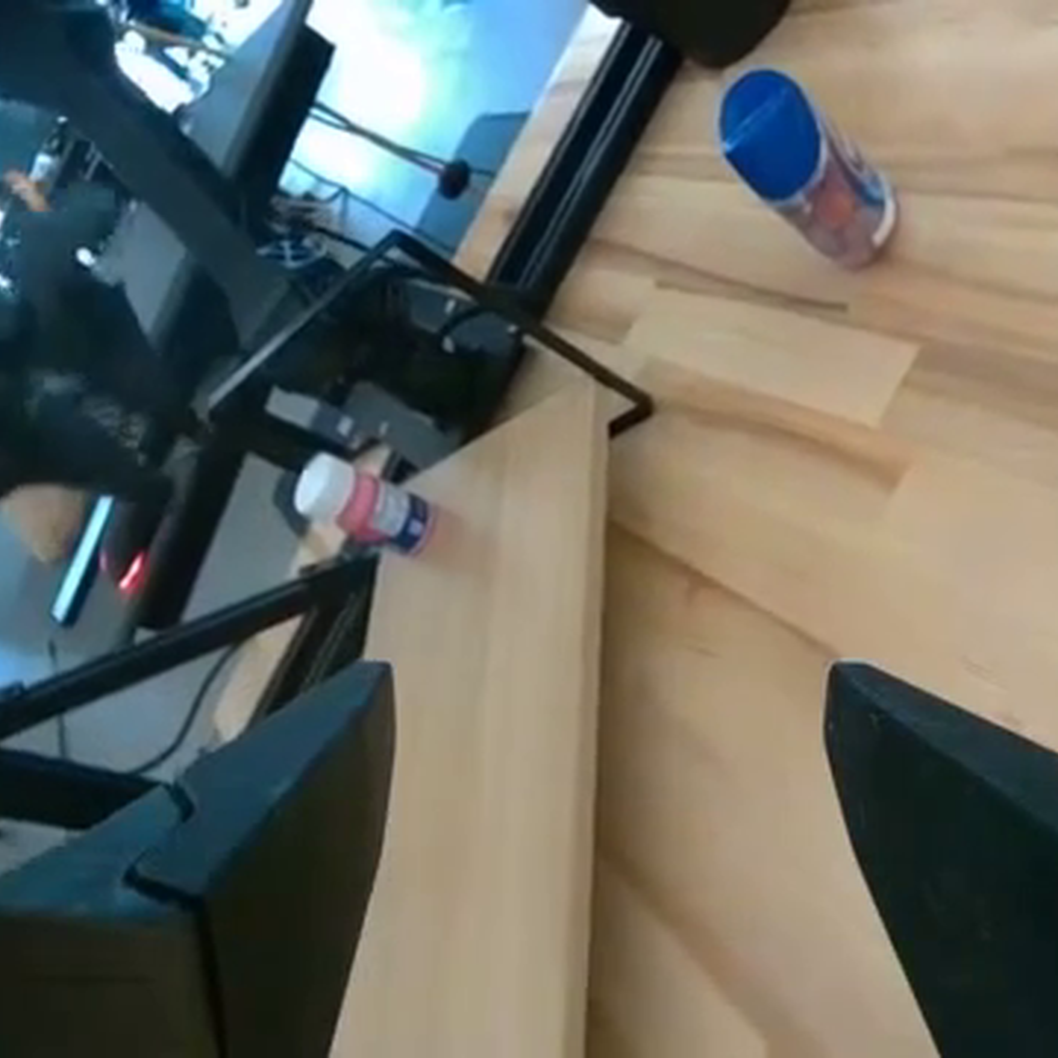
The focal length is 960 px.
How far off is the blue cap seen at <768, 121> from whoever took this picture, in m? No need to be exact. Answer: The depth is 0.41 m.
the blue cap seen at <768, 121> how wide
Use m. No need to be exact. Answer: My estimate is 0.04 m.
